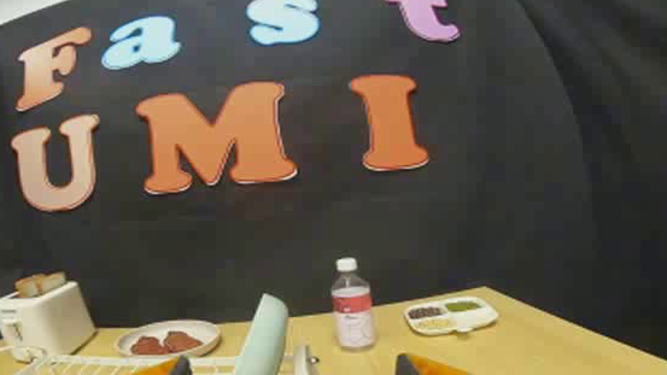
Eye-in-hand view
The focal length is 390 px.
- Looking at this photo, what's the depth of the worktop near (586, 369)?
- 38.3 cm
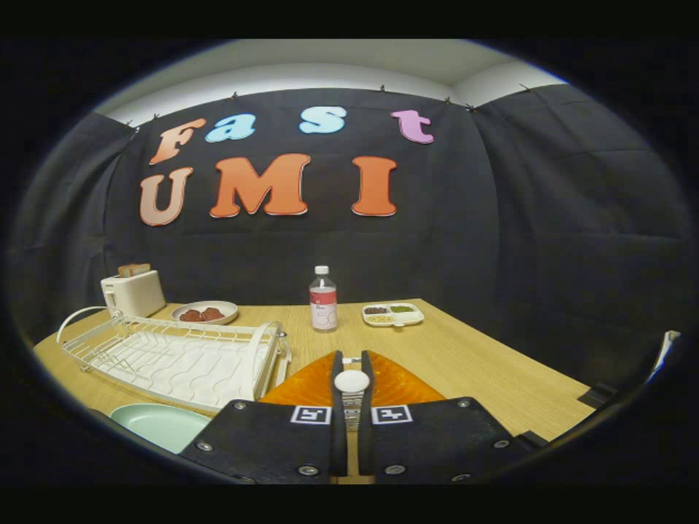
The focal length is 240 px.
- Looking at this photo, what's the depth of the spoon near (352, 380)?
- 9.4 cm
